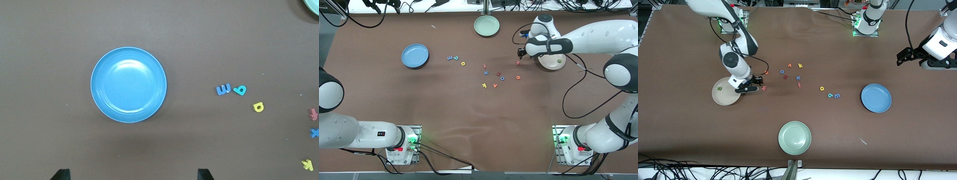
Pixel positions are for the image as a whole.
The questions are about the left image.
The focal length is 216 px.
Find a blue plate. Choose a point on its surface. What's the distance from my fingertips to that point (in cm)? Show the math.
Where the fingertips would meet: pixel (134, 173), depth ≈ 16.4 cm
Blue plate: pixel (129, 85), depth ≈ 57.3 cm
Ahead = object depth − fingertip depth = 57.3 − 16.4 = 40.9 cm
Right of the fingertips ≈ -3.9 cm
Down from the fingertips ≈ -8.1 cm
Straight-line distance = √(ahead² + right² + down²) = √(40.9² + (-3.9)² + (-8.1)²) = 41.9 cm
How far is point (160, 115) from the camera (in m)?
0.592
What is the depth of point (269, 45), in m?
0.567
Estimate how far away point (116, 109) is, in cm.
58.0
